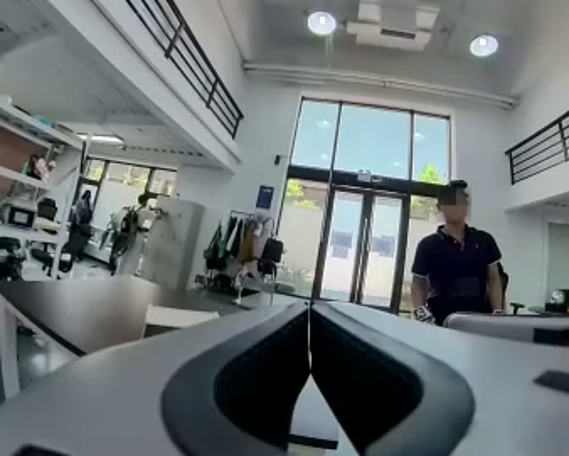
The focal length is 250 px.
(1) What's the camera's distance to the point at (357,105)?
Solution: 5.42 m
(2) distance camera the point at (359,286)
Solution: 5.20 m
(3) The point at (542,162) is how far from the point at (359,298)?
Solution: 4.71 m
